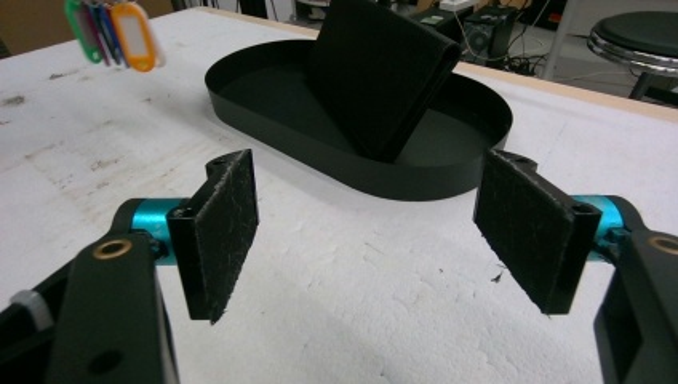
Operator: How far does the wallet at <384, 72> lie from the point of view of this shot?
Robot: approx. 27 cm
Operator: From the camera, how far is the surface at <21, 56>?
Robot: approx. 50 cm
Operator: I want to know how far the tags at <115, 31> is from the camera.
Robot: approx. 25 cm
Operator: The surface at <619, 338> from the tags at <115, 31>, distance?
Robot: approx. 31 cm
